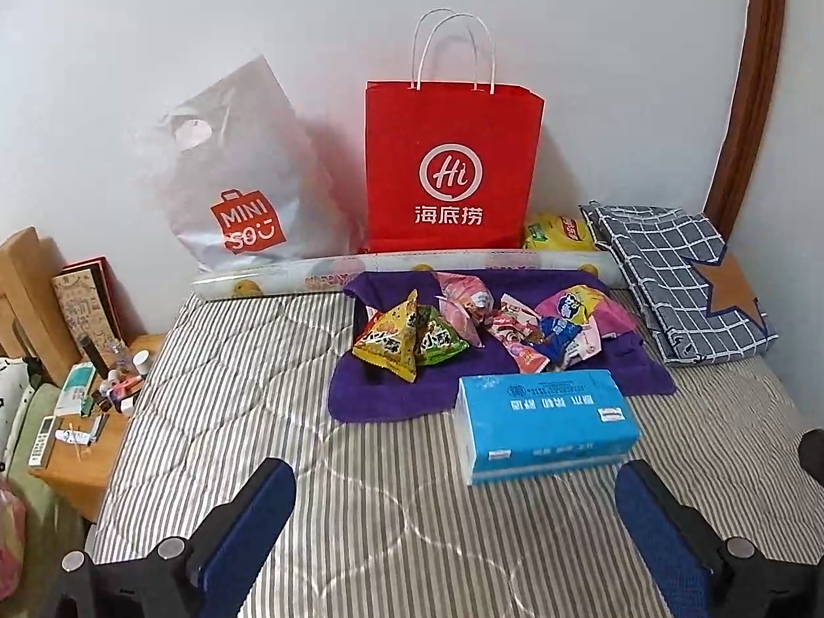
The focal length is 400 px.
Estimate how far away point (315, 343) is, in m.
0.468
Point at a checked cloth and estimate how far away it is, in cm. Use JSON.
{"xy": [671, 275], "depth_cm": 56.5}
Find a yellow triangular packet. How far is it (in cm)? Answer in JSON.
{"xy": [391, 337], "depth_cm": 39.9}
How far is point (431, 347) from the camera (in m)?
0.430
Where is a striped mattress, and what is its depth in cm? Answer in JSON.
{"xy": [396, 550], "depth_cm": 29.5}
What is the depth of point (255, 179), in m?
0.420
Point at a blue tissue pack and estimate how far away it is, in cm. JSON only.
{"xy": [543, 422], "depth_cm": 33.0}
